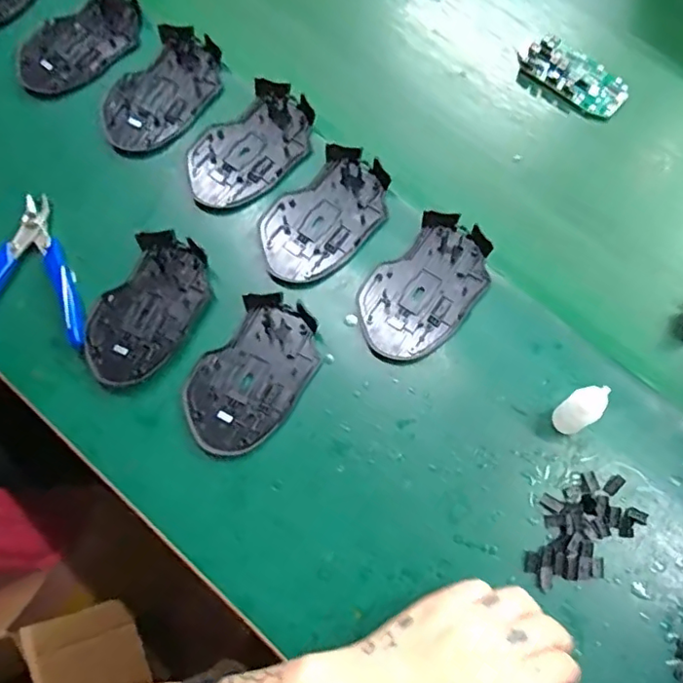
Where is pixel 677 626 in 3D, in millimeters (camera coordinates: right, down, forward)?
(213, 180, 313)

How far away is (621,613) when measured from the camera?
1.054 ft

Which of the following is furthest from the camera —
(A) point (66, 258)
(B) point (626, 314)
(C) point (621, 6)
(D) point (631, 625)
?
(C) point (621, 6)

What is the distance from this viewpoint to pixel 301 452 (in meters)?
0.384

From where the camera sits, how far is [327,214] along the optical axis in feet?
1.462

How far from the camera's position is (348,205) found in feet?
1.465

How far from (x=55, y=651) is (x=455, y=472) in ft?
2.041

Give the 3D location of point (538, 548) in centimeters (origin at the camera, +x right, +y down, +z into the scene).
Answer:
(12.9, 13.5, 33.9)

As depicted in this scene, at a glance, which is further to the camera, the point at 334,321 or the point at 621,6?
the point at 621,6

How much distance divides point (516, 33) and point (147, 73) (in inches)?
12.50

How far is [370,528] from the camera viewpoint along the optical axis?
36.2 centimetres

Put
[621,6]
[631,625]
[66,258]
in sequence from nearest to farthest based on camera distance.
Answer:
[631,625], [66,258], [621,6]

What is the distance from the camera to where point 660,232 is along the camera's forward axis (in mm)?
426

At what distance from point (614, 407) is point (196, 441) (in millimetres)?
293

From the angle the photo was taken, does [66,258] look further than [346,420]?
Yes

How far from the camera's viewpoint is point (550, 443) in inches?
14.44

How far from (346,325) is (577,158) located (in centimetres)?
24.3

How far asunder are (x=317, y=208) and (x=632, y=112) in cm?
27.7

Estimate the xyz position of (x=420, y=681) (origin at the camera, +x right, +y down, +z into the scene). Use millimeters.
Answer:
(41, 177, 268)

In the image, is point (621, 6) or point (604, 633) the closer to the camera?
point (604, 633)

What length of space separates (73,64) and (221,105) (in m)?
0.138

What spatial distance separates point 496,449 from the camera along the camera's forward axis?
0.370 metres

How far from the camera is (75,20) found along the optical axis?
54.2 cm
